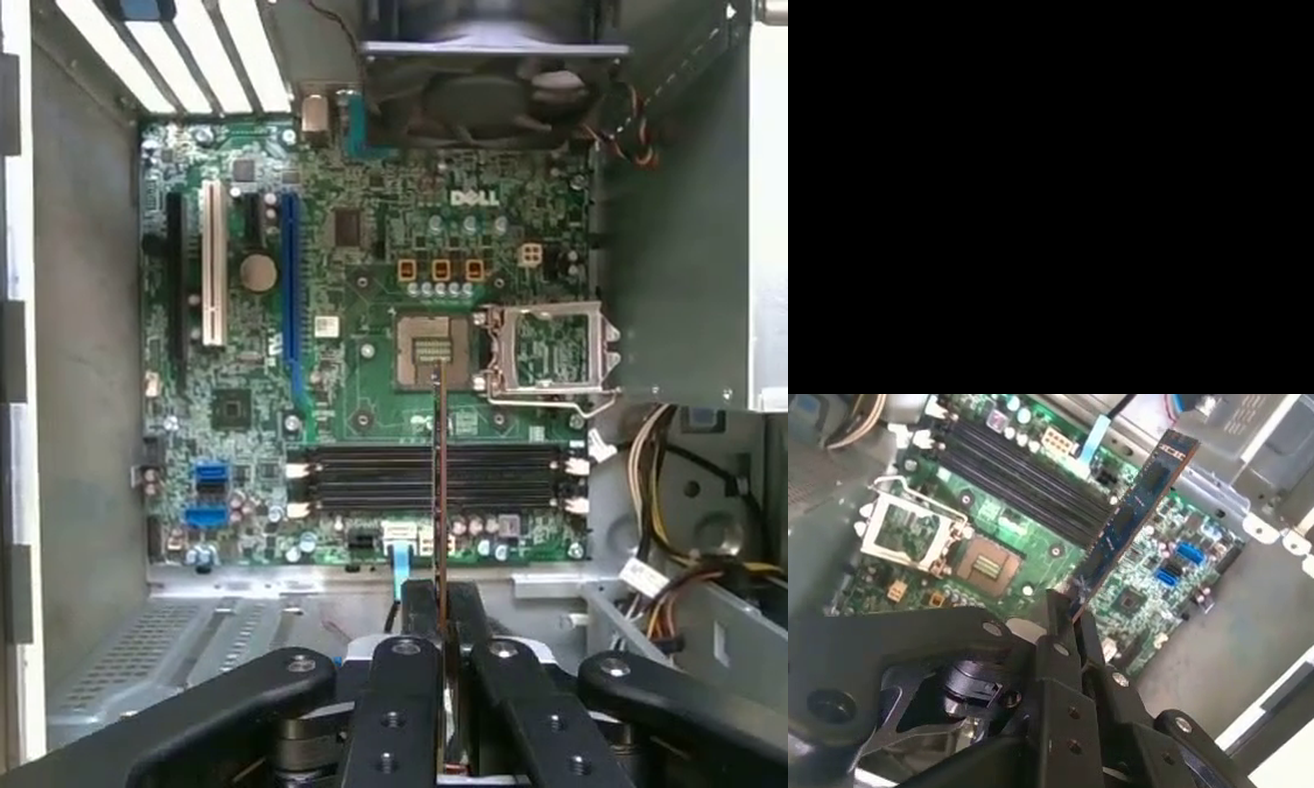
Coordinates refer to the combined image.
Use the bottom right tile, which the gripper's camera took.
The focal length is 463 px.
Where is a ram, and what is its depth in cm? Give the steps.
Pixel: (1137, 508)
Opposite edges: (1084, 582), (1184, 436)
Span in pixels = √((1184 − 1084)² + (582 − 436)²) = 177 px
Real span ≈ 5.4 cm
Distance = focal length × real span / span in pixels = 463 × 5.4 / 177 = 14.1 cm
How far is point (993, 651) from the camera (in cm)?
11.0
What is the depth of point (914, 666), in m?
0.092
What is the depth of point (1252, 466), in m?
0.327
